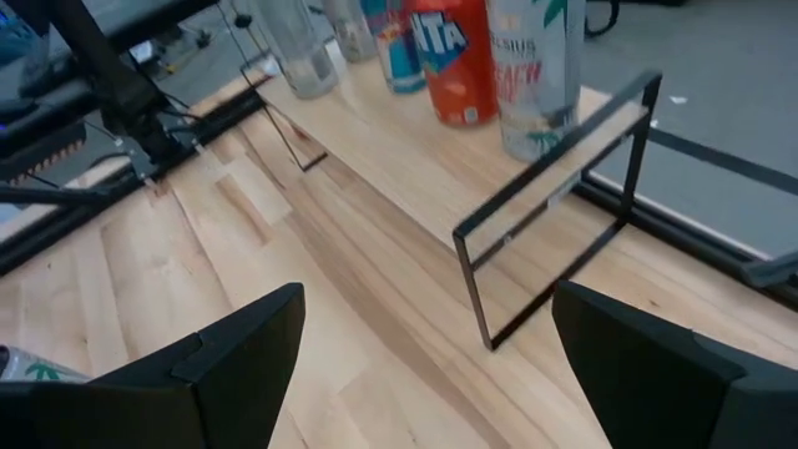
vertical error from the tool axis to the silver can at (536, 25), wrist view	Up 0.083 metres
forward gap from fingertips along the tool axis to the blue can at (394, 57)	0.325 metres
the orange can at (450, 20) offset above or below gripper aim (wrist camera)	Up 0.092 metres
the blue can at (394, 57) vertical displacement from end effector boresight, wrist camera	Up 0.071 metres
